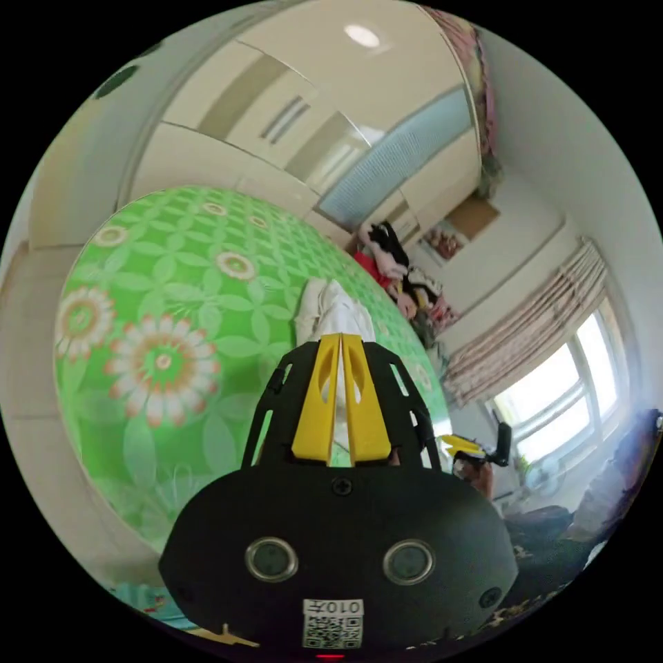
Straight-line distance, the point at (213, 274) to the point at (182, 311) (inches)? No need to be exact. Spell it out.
Four inches
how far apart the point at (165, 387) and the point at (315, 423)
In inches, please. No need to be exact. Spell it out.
Seven inches
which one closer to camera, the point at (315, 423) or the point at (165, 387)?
The point at (315, 423)
